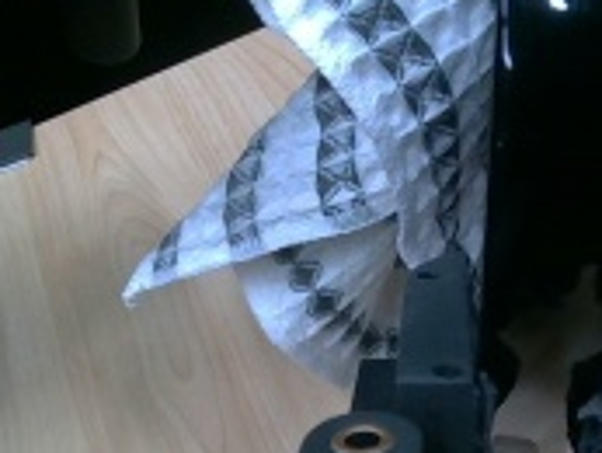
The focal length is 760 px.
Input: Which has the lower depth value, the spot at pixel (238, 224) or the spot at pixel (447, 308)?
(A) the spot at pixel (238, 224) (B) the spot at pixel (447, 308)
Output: (B) the spot at pixel (447, 308)
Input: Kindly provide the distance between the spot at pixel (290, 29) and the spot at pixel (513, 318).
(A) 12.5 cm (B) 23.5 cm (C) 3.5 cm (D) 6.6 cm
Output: (A) 12.5 cm
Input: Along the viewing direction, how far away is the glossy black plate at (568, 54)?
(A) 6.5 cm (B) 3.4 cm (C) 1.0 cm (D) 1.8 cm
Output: (A) 6.5 cm
